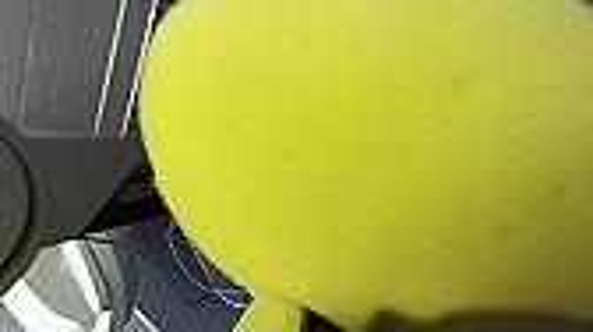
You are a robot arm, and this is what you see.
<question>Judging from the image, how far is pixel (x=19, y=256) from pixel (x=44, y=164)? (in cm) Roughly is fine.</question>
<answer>Close to 6 cm.</answer>
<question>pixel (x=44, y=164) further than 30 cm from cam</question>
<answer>No.</answer>
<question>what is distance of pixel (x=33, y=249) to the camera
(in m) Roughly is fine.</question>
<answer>0.17 m or so.</answer>
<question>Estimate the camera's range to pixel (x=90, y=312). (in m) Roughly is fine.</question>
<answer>Pixel (x=90, y=312) sits about 0.66 m away.</answer>
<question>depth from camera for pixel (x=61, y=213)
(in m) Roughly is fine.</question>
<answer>Around 0.21 m.</answer>
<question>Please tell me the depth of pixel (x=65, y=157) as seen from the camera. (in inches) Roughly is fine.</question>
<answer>Pixel (x=65, y=157) sits about 9 in away.</answer>
